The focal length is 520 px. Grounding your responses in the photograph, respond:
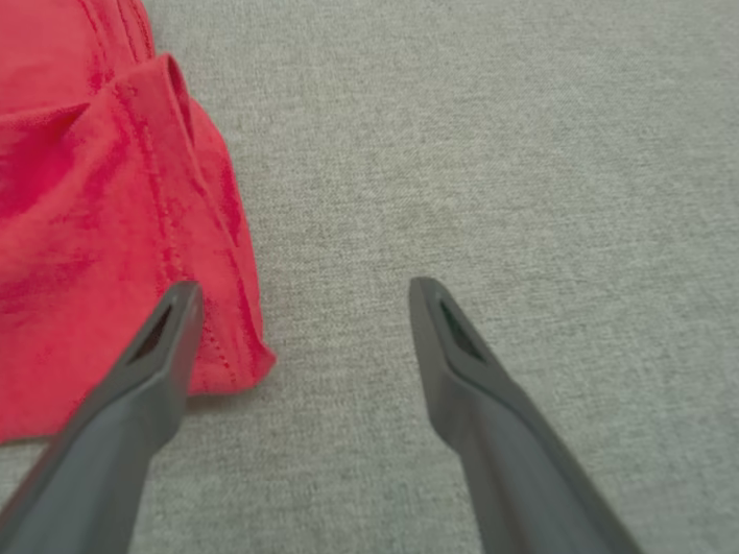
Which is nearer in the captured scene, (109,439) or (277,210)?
(109,439)

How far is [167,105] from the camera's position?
0.375 feet

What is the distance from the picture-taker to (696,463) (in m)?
0.13

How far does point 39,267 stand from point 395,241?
91 mm

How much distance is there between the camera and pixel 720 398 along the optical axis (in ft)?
0.44

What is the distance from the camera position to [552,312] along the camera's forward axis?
0.462 feet

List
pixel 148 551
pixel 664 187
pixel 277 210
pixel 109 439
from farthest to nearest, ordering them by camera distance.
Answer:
pixel 664 187 > pixel 277 210 > pixel 148 551 > pixel 109 439

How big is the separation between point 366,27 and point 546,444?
180 mm

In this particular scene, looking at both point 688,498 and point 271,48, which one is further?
point 271,48

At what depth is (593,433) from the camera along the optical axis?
0.13 metres

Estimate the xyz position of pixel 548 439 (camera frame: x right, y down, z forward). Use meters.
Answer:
(0.024, 0.022, 0.076)

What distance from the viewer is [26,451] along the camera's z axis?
105 mm

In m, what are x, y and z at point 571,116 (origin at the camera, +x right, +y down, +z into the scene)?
(0.068, -0.055, 0.186)

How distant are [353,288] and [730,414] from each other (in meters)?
0.09

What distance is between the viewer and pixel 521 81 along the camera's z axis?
19.5 centimetres

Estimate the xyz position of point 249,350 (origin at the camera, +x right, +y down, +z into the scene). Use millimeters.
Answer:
(-28, 17, 117)

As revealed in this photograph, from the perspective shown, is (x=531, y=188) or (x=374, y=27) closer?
(x=531, y=188)

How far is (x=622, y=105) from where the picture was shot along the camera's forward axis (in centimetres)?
19.3

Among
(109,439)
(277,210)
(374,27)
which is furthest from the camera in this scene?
(374,27)

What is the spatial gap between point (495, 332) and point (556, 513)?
7.1 cm

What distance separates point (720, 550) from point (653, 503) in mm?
15

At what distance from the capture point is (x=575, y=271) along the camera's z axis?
0.486 ft

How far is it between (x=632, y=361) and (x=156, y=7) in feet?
0.70
